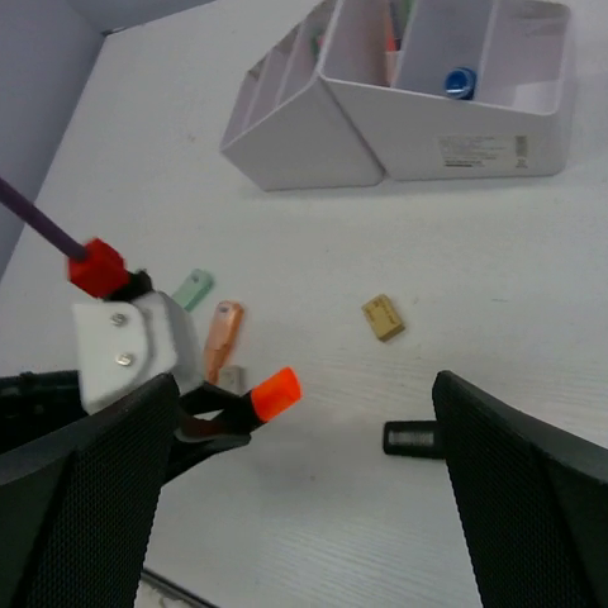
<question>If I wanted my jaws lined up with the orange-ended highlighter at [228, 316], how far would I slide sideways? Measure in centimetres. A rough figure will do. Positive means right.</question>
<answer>-8</answer>
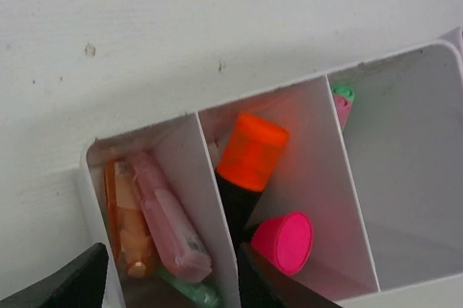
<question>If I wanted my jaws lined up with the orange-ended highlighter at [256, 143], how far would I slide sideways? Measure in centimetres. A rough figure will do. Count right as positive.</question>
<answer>4</answer>
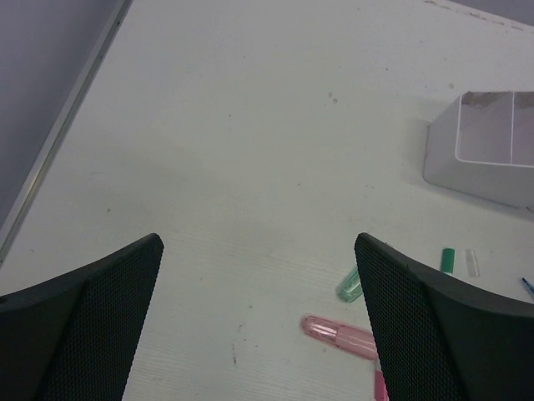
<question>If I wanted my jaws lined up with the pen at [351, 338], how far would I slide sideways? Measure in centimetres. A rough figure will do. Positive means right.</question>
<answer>9</answer>
